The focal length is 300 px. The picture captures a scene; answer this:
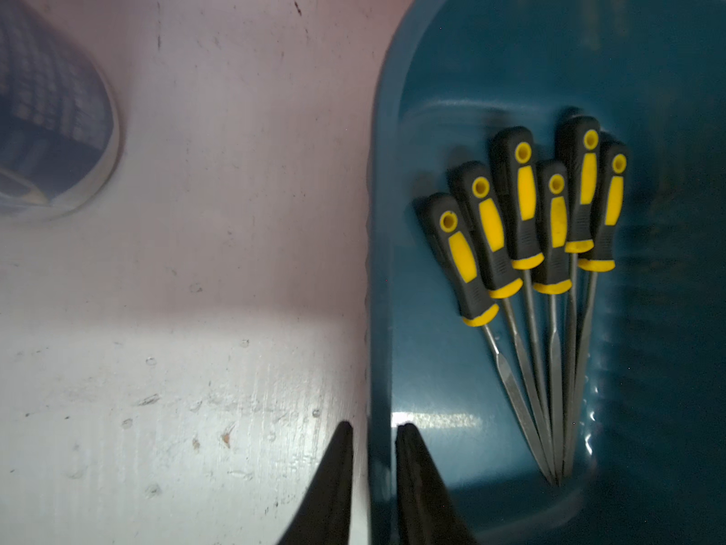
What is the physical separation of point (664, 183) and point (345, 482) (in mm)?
191

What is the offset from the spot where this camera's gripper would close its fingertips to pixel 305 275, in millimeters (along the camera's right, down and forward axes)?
(-29, -48, 40)

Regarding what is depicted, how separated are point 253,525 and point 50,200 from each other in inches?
5.80

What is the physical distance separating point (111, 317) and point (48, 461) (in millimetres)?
58

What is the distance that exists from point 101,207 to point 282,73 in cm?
8.4

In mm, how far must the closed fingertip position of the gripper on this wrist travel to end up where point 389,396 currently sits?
33

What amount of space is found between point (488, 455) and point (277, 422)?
4.38 inches

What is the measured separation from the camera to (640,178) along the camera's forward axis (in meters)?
0.151

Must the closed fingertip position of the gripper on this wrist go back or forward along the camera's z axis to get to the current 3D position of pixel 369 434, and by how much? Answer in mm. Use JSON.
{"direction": "back", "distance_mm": 23}

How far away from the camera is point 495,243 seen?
0.134 meters

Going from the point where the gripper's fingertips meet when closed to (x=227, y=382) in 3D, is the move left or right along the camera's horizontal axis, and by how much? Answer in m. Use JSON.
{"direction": "left", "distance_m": 0.062}

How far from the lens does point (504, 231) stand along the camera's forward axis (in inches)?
5.39

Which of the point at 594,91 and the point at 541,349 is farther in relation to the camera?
the point at 541,349

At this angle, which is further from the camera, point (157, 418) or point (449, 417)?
point (449, 417)

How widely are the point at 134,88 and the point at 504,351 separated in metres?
0.193

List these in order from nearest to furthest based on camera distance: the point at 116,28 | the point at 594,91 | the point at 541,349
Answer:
1. the point at 116,28
2. the point at 594,91
3. the point at 541,349

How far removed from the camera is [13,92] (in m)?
0.073

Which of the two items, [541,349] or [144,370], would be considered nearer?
[144,370]

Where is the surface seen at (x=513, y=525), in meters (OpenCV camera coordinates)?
(0.083, 0.131, 0.166)

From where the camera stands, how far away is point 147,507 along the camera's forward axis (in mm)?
134

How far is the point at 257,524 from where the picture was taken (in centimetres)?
14.5

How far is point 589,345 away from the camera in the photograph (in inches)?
6.57

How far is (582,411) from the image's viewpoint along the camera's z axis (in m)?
0.173

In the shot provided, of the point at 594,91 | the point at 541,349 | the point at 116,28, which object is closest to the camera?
the point at 116,28

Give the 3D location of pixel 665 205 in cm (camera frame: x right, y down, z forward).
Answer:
(15.1, -3.1, 14.5)

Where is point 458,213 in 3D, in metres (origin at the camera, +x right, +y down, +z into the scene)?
(0.041, -0.024, 0.129)

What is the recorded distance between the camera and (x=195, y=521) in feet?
0.457
